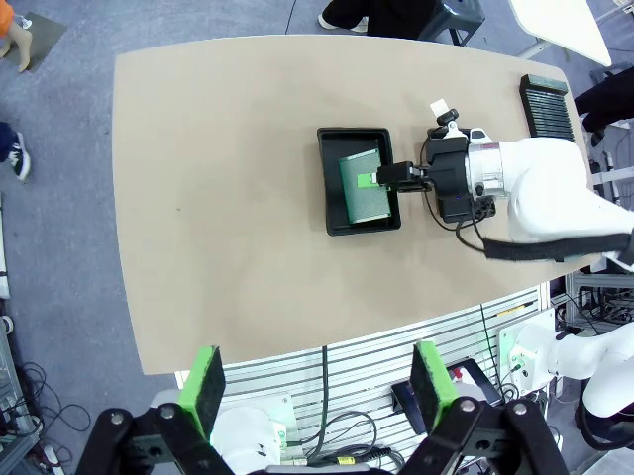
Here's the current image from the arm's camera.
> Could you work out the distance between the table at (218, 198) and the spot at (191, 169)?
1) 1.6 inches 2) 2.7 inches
2)
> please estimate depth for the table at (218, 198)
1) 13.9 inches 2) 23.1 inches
2)
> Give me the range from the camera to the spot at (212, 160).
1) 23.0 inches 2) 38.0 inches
1)
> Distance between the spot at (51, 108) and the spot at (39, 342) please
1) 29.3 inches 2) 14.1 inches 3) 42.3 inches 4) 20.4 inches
3)
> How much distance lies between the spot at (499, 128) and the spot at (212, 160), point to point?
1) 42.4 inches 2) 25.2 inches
2)
